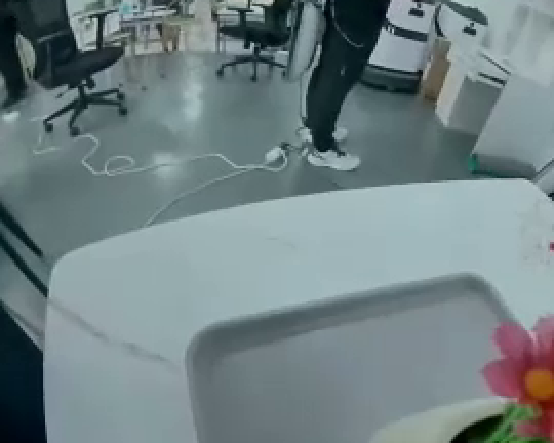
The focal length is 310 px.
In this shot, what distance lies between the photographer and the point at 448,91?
260.7cm

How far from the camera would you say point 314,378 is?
0.200 m

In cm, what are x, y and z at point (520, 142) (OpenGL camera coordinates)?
(175.3, 75.4, -196.9)

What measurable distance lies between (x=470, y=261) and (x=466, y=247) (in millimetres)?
23

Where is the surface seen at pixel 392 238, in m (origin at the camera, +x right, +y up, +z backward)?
(0.122, -0.015, -0.326)

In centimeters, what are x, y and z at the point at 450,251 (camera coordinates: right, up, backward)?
(18.8, -2.5, -31.1)

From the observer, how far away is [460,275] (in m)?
0.241

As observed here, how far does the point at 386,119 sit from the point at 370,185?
1026mm

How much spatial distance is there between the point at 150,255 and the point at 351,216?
0.210 m

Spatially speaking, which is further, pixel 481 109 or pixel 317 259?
pixel 481 109

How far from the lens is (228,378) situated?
207mm

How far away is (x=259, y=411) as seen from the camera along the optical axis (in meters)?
0.187

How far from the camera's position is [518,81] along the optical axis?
1745mm

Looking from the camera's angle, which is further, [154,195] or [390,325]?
[154,195]

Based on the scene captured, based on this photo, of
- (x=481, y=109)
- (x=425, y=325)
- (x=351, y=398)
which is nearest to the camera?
(x=351, y=398)

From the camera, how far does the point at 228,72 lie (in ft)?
10.510

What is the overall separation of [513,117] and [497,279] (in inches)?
91.17

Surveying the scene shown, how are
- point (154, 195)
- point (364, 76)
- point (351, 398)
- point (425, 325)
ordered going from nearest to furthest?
point (351, 398) → point (425, 325) → point (154, 195) → point (364, 76)

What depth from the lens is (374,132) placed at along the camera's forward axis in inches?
92.34

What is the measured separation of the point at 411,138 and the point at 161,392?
2.499m

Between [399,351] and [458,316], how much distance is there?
0.228 feet

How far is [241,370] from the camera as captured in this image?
0.211 meters

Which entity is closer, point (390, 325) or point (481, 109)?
point (390, 325)
